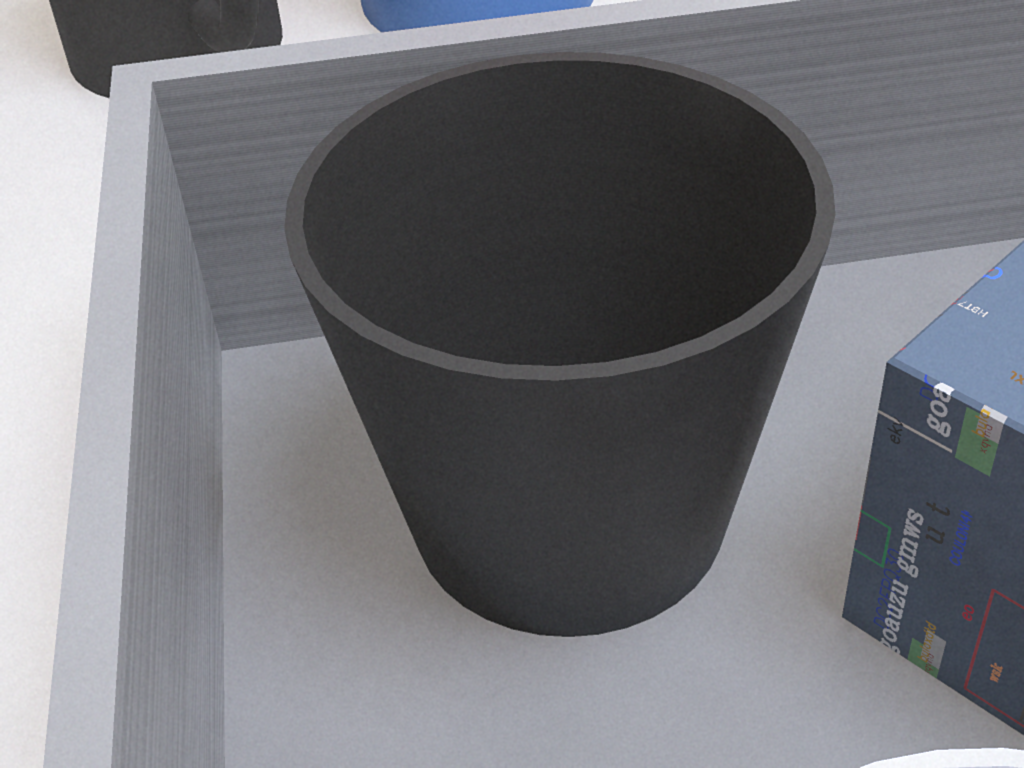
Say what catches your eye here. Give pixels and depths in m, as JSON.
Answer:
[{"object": "cup", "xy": [562, 271], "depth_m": 0.290}]

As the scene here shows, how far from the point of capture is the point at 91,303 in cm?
23.1

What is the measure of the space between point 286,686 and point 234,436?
68 mm

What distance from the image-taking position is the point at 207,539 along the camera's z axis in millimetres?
267

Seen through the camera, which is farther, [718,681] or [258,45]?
[258,45]

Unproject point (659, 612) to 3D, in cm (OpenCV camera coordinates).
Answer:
(2.8, 4.3, 26.8)

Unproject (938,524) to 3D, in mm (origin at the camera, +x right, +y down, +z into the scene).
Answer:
(70, 23, 232)

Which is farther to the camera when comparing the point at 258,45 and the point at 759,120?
the point at 258,45

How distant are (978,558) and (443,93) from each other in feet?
0.412

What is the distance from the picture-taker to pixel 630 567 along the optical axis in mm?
248

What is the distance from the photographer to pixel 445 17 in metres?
0.422

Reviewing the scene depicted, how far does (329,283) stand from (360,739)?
81 millimetres

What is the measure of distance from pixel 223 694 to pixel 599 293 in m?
0.108

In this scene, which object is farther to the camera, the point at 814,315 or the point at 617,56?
the point at 814,315

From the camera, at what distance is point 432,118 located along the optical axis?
265mm

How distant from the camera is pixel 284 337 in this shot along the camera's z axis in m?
0.331

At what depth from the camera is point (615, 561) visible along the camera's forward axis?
24.5 centimetres

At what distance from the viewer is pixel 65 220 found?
0.377 m
